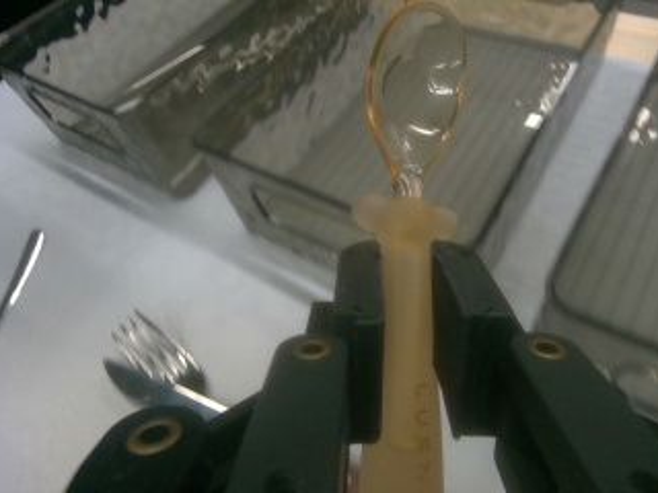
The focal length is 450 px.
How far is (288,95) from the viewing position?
277 mm

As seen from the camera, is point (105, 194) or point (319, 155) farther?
point (105, 194)

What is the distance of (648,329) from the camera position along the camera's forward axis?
0.677 ft

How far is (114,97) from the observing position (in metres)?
0.397

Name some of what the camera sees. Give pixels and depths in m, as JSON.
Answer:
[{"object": "translucent plastic spoon", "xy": [418, 93], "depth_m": 0.109}]

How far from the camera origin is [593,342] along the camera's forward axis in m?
0.147

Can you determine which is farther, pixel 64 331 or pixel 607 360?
pixel 64 331

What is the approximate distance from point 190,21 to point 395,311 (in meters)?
0.437

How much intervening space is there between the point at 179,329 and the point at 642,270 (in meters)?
0.254

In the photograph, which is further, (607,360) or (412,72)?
(607,360)

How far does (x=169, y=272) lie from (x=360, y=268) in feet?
0.714

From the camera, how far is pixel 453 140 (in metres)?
0.297

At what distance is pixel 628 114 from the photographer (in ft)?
0.932

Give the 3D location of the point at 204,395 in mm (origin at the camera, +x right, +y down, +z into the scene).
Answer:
(-62, 76, 231)

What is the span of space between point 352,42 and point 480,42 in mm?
115

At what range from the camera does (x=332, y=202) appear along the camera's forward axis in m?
0.189

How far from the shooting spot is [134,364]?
25.1 cm

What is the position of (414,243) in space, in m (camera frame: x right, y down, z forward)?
(0.018, -0.001, 0.091)
